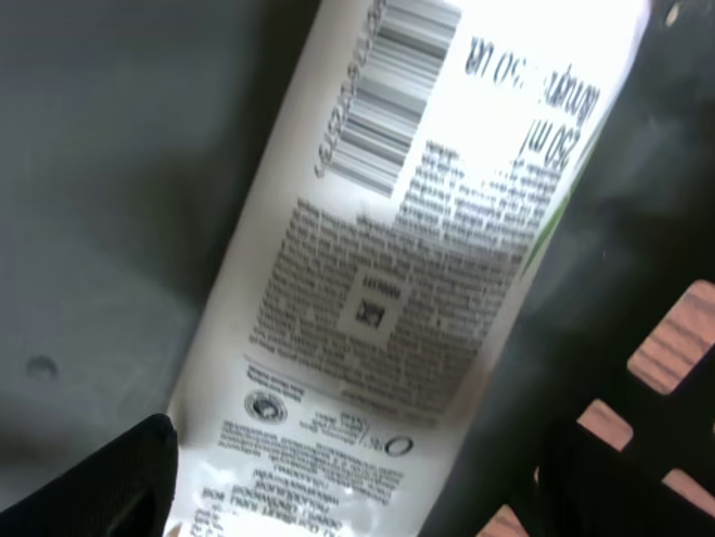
Is the spot at <35, 510> nearer to the camera than the spot at <432, 364>, or the other way round? Answer: Going with the spot at <35, 510>.
Looking at this photo, is the spot at <657, 142> or the spot at <210, 452> farther from where the picture was taken? Answer: The spot at <657, 142>, I'd say.
From where this photo was taken, how far away is the spot at <48, 115> (inches)? Answer: I'd say 3.8 inches.
